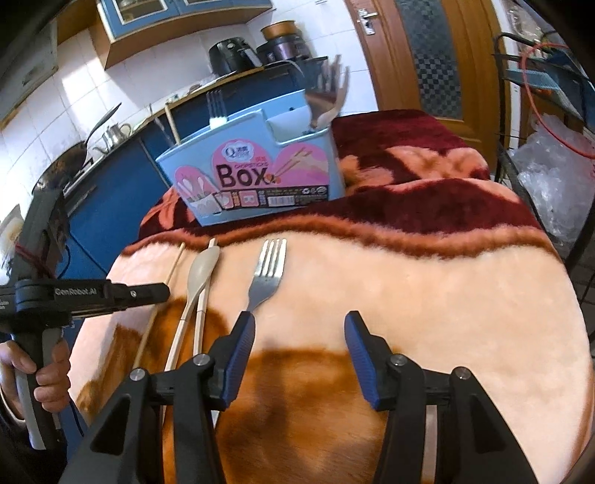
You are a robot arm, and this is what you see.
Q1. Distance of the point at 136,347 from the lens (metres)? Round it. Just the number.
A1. 0.17

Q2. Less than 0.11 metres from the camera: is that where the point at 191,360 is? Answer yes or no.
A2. yes

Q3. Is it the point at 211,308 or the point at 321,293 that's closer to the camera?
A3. point at 321,293

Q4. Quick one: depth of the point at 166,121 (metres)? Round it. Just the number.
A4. 0.59

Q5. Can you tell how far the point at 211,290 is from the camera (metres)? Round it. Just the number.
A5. 0.18

